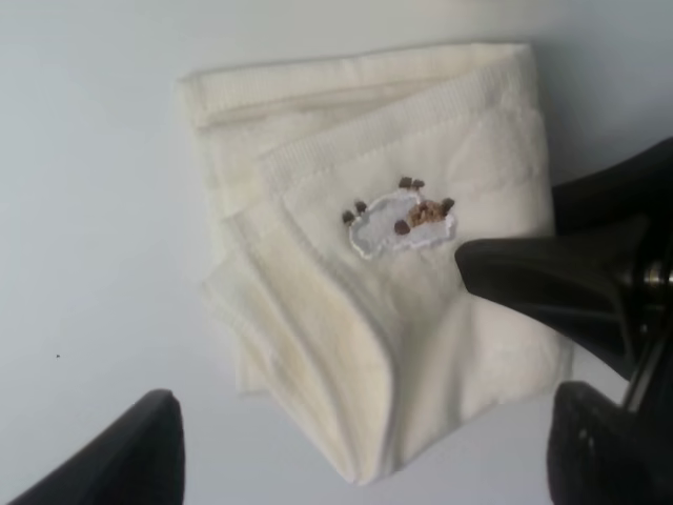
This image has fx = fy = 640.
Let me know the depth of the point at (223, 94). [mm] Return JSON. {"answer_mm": 245}
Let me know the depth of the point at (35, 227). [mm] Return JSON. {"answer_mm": 256}
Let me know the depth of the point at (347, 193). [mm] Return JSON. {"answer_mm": 238}
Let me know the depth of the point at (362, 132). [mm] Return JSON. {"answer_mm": 234}
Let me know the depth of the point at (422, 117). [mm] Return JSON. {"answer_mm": 229}
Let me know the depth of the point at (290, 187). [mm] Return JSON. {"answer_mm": 239}
